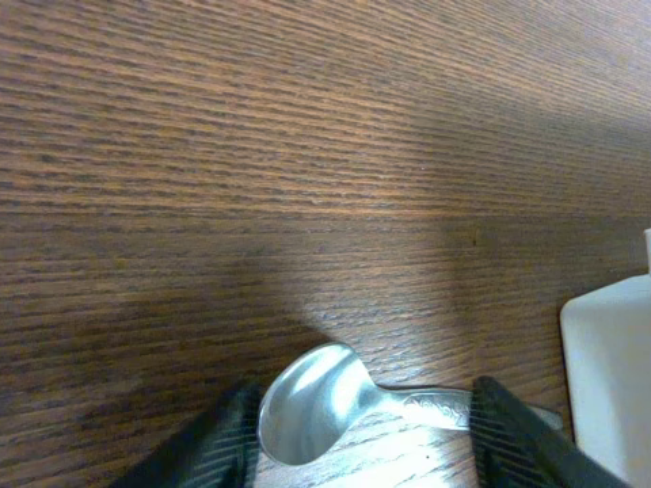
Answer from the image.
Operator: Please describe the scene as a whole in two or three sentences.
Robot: A brown surface with a pronounced wood-grain pattern fills most of the view. A silver-coloured spoon rests on it near the bottom, with the blurred dark fingers of a gripper in front. A smooth white object is partly visible at the right edge, beside the end of the spoon's handle.
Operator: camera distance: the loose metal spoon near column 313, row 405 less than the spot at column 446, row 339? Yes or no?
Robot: Yes
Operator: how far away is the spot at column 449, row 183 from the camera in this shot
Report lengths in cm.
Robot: 13.9 centimetres
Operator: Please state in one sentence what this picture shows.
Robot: The picture shows a shiny metal spoon lying on a dark brown wood-grain surface between two dark gripper fingers, with part of a white object at the right edge.
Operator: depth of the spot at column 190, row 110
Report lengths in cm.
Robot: 10.3 centimetres
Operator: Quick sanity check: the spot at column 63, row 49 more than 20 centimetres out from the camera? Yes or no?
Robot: No
